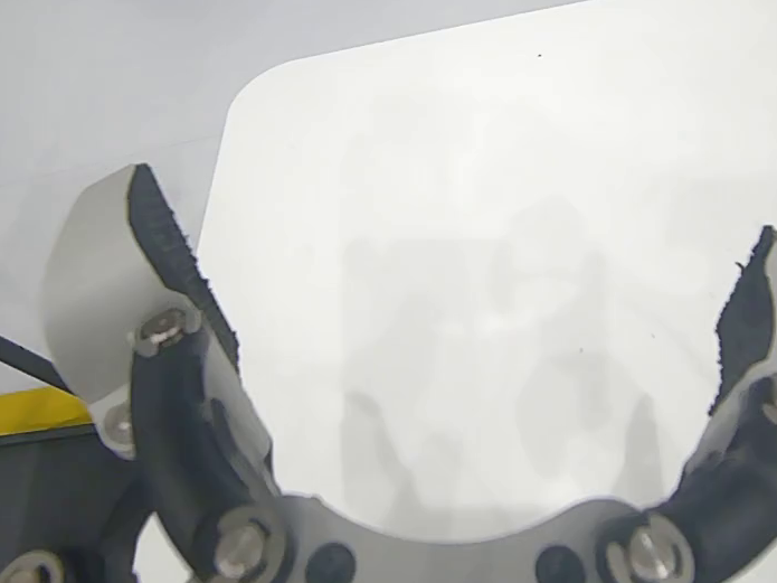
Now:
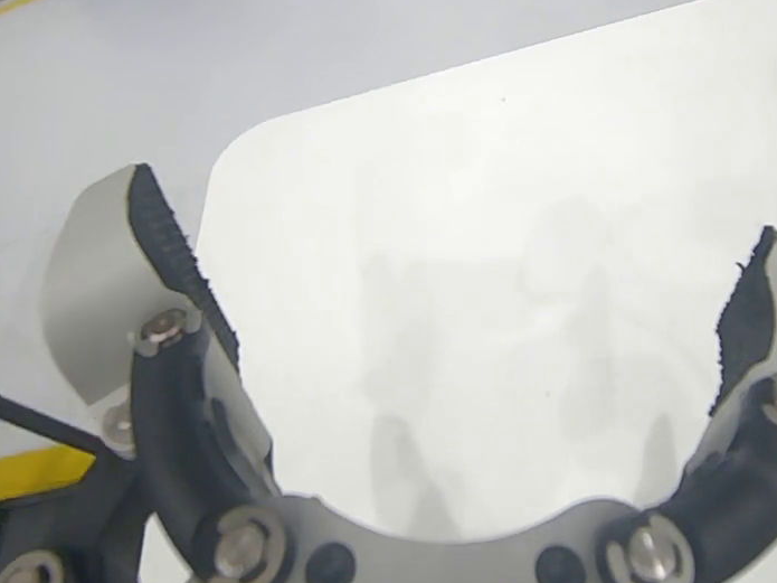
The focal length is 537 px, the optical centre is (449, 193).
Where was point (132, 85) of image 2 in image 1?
[134, 33]
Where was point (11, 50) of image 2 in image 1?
out of view
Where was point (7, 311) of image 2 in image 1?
out of view
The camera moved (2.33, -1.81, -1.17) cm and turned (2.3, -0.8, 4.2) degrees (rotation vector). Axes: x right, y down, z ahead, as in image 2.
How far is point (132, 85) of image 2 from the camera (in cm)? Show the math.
Same point in image 1: (134, 33)
Lens distortion: too large to triangulate
Depth by eye ≈ 196.5 cm
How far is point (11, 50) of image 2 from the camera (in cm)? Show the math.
Same point in image 1: out of view, so can't triangulate
Depth by eye ≈ 246.6 cm
